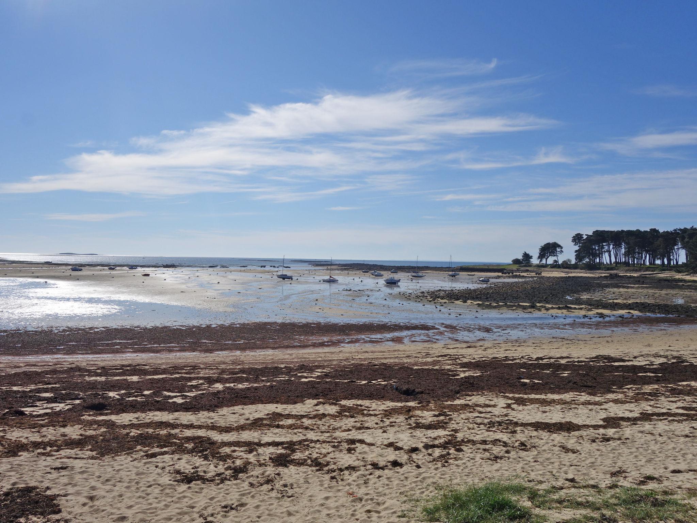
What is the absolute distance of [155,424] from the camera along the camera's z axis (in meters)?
11.7

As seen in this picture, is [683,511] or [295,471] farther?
[295,471]

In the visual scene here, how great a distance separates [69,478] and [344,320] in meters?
30.5

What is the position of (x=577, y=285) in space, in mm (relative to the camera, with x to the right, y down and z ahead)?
(39869, 4245, 76562)

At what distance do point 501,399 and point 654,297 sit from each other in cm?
5377

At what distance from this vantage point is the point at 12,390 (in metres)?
14.8

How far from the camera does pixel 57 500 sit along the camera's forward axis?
760 centimetres

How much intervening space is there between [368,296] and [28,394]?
4781cm

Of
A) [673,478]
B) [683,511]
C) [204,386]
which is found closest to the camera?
[683,511]

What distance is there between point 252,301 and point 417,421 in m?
42.1

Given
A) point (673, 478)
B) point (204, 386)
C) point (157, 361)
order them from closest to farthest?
1. point (673, 478)
2. point (204, 386)
3. point (157, 361)

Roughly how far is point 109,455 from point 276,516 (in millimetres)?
4571

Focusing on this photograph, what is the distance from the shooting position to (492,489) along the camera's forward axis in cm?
784

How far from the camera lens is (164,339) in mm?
28062

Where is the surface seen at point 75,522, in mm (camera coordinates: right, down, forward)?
(-4364, 4173, 7012)

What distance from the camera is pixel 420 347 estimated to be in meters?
26.4

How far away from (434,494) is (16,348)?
85.1 feet

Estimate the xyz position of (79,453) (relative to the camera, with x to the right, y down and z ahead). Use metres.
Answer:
(-5.86, 4.18, 9.57)

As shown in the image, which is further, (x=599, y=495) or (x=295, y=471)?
(x=295, y=471)

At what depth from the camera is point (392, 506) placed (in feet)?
25.0

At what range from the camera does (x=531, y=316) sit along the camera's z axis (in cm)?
4172

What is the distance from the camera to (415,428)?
11.5 metres

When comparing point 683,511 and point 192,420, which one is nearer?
point 683,511
